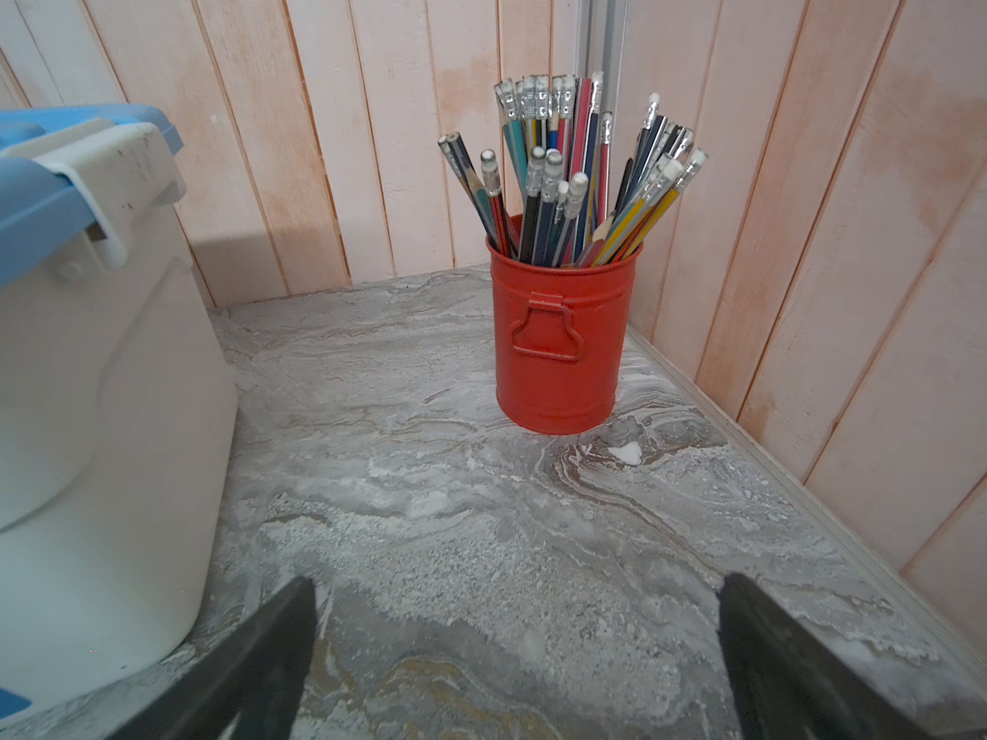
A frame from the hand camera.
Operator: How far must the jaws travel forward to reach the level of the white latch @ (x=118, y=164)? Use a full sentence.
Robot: The axial distance from the jaws to the white latch @ (x=118, y=164) is 4.2 inches.
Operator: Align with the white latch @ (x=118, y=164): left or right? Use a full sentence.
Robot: Aligning the TCP with the white latch @ (x=118, y=164) requires a shift to the left.
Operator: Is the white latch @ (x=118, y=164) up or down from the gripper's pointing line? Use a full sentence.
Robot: To aim directly at the white latch @ (x=118, y=164), the end effector must shift, in its own frame, up.
